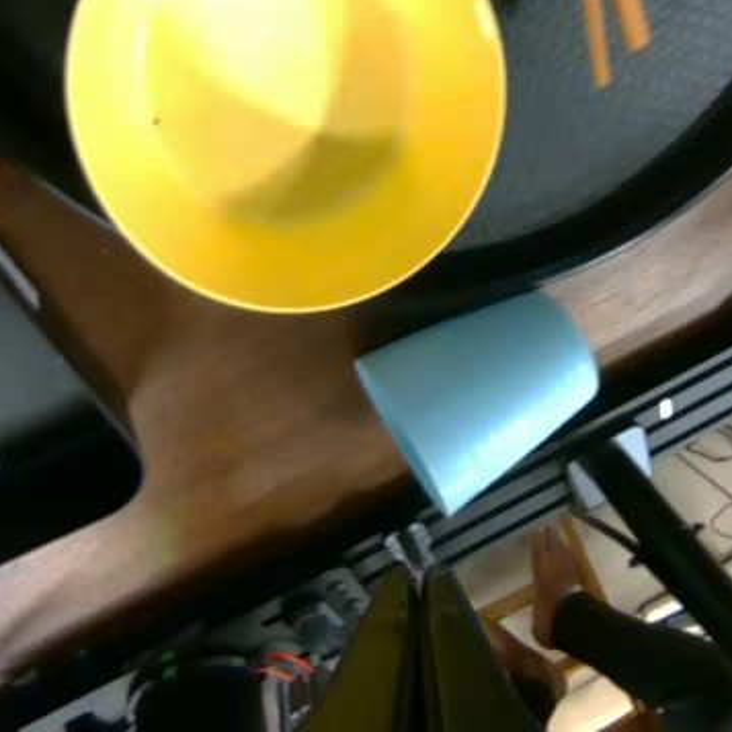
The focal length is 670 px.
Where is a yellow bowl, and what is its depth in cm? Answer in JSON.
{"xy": [286, 115], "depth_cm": 22.4}
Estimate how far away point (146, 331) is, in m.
0.259
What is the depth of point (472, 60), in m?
0.199
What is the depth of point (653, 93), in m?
0.268
